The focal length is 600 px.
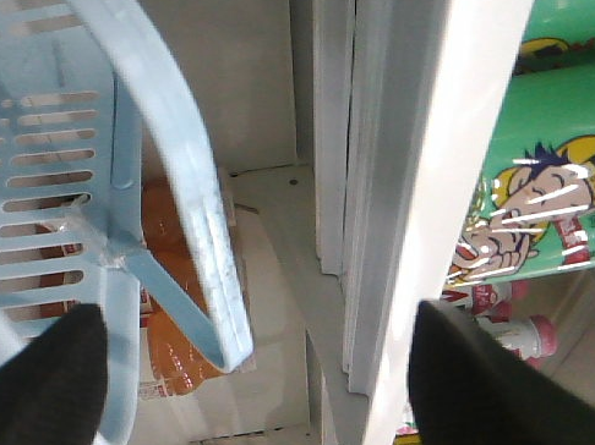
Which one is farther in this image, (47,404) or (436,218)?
(436,218)

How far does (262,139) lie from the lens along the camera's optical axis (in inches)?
27.86

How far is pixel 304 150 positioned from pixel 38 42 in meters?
0.371

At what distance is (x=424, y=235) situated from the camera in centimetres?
21.4

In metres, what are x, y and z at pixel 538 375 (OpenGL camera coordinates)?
(0.035, -0.022, -0.092)

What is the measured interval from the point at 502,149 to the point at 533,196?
0.023 m

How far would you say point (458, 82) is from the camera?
0.163 meters

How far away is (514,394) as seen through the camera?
8.6cm

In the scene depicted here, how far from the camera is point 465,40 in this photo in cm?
15.2

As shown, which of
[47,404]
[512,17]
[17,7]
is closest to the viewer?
[47,404]

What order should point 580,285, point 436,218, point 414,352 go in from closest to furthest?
1. point 414,352
2. point 436,218
3. point 580,285

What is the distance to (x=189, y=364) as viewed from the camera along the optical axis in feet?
1.970

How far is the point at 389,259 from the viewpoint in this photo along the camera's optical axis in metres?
0.228

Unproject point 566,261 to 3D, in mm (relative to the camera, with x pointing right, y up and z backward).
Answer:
(132, -19, -311)

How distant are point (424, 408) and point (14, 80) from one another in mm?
352

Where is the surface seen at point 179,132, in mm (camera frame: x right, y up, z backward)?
(-27, 20, -135)

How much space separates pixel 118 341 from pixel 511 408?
0.220 meters

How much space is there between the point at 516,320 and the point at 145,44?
0.585m

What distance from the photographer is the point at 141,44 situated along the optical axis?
0.125 m

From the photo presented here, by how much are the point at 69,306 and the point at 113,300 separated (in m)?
0.021

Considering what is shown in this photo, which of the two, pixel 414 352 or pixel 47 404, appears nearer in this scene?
pixel 47 404

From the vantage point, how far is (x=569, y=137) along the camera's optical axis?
24.7 centimetres

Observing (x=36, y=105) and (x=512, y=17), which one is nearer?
(x=512, y=17)
